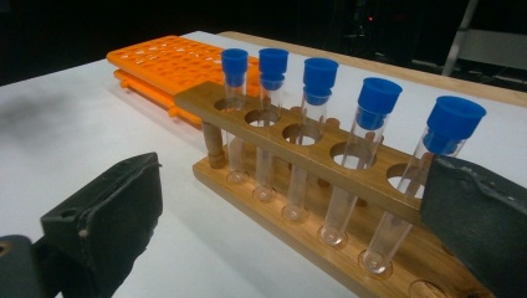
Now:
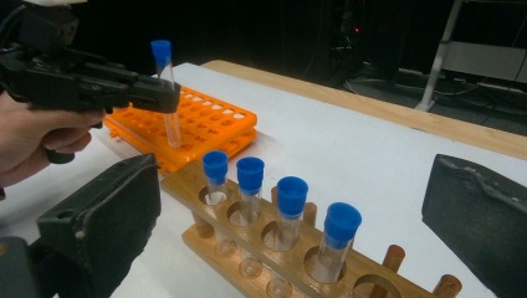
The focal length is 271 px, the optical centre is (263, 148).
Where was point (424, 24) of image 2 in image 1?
[441, 13]
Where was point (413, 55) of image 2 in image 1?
[427, 46]
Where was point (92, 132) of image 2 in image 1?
[102, 85]
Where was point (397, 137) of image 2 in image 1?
[417, 93]
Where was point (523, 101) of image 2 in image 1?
out of view
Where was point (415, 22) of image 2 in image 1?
[432, 12]
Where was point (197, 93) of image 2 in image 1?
[210, 46]
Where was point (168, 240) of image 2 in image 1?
[178, 174]
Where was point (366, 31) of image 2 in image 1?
[379, 20]
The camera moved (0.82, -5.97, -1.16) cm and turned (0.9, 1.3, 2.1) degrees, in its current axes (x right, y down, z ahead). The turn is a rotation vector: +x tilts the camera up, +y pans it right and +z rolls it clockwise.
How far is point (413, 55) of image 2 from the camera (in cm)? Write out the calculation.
In image 1: (427, 46)
Lens distortion: small
Without the rotation = (427, 46) rotated by (-0.9, -1.3, -2.1) degrees = (414, 46)
Disparity in y = 46 − 55 = -9 px, too small to triangulate
Estimated depth ≈ 197.7 cm
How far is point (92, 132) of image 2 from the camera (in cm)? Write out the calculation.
In image 1: (102, 85)
Lens distortion: small
Without the rotation = (102, 85) rotated by (-0.9, -1.3, -2.1) degrees = (92, 95)
Disparity in y = 95 − 132 = -37 px
Pixels from centre = 95 − 148 = -53 px
Depth = (focal length × move down − pixels from centre × move ahead) ÷ disparity = (271 × (-5.97) − (-53) × (-1.16)) ÷ (-37) = (-1617.87 − 61.48) ÷ (-37) = -1679.35 ÷ (-37) = 45.4 cm
